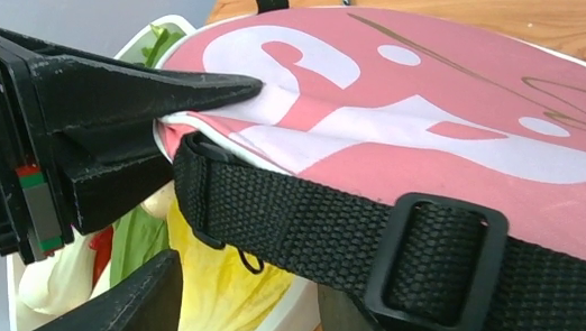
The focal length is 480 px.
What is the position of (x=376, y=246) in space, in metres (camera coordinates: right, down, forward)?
(0.016, 0.015, 0.092)

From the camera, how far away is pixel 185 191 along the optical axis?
0.129m

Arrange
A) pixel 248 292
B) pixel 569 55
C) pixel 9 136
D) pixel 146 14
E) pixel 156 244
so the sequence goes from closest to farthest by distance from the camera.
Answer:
pixel 9 136 < pixel 248 292 < pixel 569 55 < pixel 156 244 < pixel 146 14

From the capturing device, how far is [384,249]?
0.289 feet

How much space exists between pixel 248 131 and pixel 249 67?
0.068 meters

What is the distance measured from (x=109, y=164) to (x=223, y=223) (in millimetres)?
60

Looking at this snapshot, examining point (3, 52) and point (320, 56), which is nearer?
point (3, 52)

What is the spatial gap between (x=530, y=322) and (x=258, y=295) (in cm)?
19.0

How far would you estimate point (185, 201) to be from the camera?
0.128 metres

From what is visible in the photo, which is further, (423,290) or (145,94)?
(145,94)

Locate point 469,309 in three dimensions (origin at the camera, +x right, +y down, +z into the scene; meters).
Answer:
(0.028, 0.023, 0.078)

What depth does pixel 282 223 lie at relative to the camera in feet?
0.348

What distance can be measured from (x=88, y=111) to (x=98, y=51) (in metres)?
0.433

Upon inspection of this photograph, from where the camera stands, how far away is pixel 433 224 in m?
0.087

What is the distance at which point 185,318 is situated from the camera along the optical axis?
0.891 feet

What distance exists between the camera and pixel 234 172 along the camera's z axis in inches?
4.56

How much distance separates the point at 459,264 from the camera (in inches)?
3.26

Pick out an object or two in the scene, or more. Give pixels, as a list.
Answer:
- bag [459,128]
